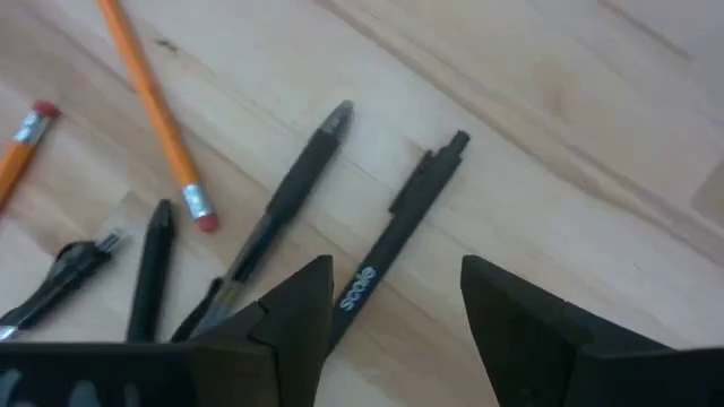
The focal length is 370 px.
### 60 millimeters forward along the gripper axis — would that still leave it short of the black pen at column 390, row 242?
no

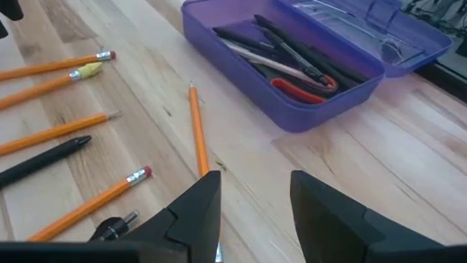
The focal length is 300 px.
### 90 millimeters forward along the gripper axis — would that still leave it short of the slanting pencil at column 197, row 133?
yes

